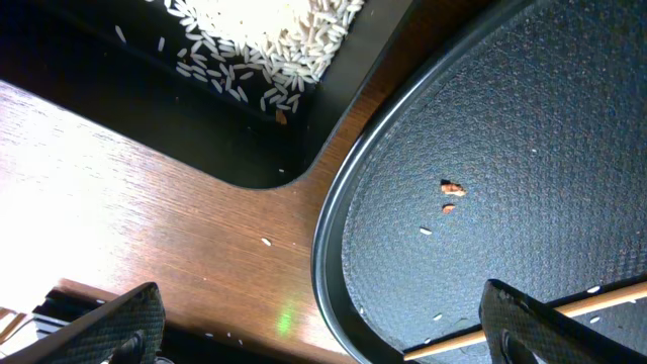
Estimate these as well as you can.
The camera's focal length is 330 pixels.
how much to move the arm left or right and up or down so it lines up with the wooden stick at (608,299) Right: 17.1 cm; down: 7.7 cm.
Along the approach direction, how far is the wooden stick at (608,299) past the fingertips? 7.4 cm.
